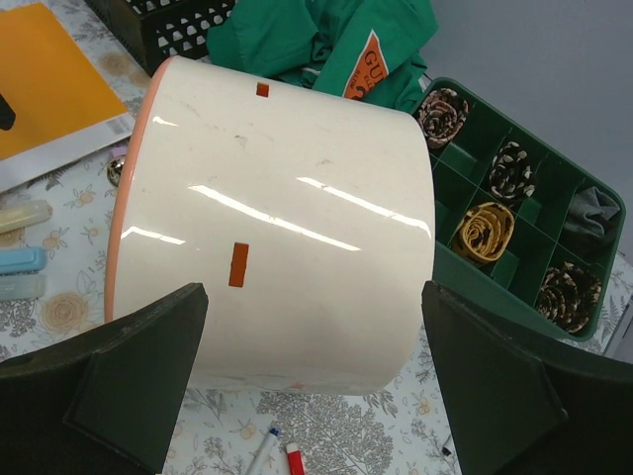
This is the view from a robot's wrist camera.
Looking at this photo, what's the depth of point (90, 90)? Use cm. It's roughly 47.1 cm from the lens.
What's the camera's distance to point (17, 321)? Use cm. The camera is 37.1 cm from point (17, 321).
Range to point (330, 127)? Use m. Estimated at 0.231 m.
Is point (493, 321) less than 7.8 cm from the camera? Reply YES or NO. NO
